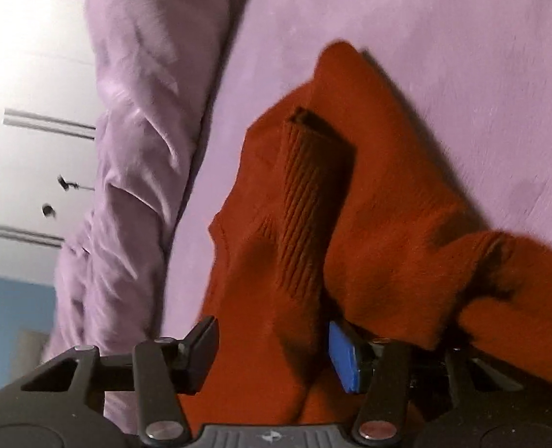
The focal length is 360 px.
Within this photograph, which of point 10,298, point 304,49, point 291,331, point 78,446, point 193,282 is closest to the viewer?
point 78,446

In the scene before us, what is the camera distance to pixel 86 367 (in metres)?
0.07

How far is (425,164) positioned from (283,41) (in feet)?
0.69

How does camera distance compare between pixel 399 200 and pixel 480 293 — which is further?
pixel 399 200

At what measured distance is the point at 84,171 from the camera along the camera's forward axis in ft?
6.36

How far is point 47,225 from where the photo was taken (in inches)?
79.56

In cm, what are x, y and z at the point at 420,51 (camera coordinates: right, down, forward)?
(6.3, -7.7, 13.8)

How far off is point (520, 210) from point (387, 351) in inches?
2.30

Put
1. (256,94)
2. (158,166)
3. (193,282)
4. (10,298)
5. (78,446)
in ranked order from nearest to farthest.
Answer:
(78,446), (256,94), (193,282), (158,166), (10,298)

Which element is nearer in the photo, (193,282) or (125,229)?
(193,282)

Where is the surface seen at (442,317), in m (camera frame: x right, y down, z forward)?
(0.041, 0.023, 0.081)

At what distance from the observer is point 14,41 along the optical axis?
1.40 metres

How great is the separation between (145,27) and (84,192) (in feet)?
6.25

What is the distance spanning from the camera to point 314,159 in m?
0.13

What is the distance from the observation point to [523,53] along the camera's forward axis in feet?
0.30

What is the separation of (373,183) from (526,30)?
8.1 cm

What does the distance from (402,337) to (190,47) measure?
43.9 cm

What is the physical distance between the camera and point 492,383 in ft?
0.22

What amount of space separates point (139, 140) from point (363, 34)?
14.20 inches

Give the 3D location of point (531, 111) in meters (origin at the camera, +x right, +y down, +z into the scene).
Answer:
(0.080, -0.036, 0.089)

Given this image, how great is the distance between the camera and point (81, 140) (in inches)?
72.70

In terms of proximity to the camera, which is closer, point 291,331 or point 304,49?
point 291,331

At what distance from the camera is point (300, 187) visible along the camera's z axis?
0.445ft
